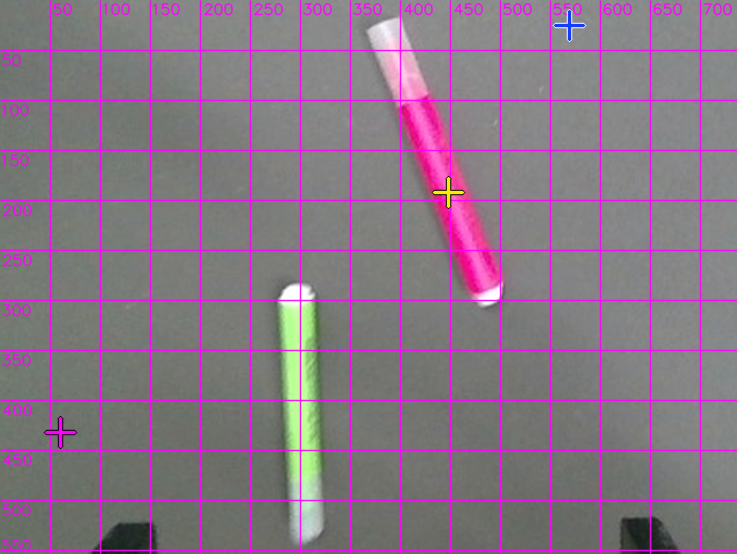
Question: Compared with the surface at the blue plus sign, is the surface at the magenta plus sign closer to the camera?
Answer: No

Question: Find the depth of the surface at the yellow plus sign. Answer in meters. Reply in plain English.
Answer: The depth is 0.346m.

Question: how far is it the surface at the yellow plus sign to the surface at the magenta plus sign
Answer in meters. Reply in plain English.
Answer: That's roughly 0.242m.

